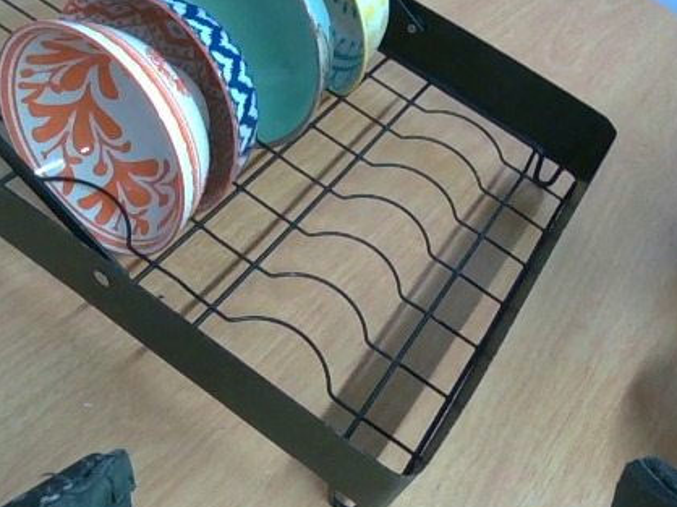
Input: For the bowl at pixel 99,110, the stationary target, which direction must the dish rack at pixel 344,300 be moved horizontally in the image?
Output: left
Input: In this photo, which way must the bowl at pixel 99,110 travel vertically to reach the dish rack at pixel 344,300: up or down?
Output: down
